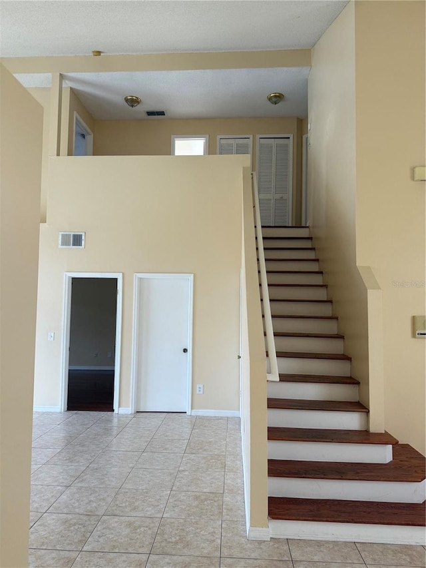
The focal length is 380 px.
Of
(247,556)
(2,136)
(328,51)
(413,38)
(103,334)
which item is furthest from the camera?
(103,334)

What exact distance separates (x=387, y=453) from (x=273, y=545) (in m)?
1.14

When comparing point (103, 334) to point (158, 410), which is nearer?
point (158, 410)

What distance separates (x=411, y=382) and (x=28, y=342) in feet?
10.9

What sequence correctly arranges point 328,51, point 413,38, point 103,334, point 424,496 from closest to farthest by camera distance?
point 424,496 < point 413,38 < point 328,51 < point 103,334

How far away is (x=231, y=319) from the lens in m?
5.18

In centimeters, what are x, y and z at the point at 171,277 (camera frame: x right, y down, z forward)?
(-58, -9, 530)

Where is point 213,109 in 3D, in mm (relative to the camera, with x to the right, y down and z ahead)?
(6, -3140, 6895)

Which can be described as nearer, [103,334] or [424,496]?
[424,496]

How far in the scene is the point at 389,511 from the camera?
259 cm

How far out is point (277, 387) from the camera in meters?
3.46

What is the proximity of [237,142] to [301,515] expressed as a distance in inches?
247

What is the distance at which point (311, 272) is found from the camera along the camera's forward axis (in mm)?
4715

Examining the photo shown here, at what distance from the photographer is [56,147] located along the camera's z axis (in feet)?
18.7

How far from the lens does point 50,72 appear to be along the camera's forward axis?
574cm

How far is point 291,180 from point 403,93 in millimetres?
3385

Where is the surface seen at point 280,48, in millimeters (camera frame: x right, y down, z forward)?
(958, -3341, 5430)

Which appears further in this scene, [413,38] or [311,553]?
[413,38]

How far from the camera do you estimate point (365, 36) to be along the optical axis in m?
3.78

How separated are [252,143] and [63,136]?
3330 mm

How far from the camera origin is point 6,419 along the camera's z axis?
1.71m

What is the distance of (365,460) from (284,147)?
225 inches

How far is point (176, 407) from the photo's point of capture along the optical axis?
5.26 metres
